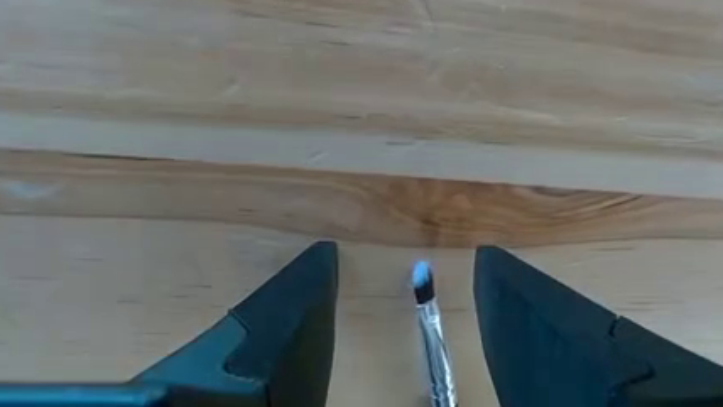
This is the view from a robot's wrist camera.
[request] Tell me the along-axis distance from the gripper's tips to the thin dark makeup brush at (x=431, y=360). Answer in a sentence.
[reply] The approach depth from the fingertips to the thin dark makeup brush at (x=431, y=360) is about 0.9cm.
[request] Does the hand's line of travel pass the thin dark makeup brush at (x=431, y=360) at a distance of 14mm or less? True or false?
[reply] false
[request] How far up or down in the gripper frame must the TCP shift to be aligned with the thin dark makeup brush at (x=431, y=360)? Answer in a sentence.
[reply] The TCP, moving up or down in the gripper's own frame to center on the thin dark makeup brush at (x=431, y=360), needs to go 2.8cm down.
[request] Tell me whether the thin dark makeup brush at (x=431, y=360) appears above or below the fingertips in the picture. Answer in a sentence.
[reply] The thin dark makeup brush at (x=431, y=360) appears below the fingertips in the picture.
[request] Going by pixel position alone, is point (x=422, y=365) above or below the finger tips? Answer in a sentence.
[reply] In the frame, point (x=422, y=365) is below the finger tips.
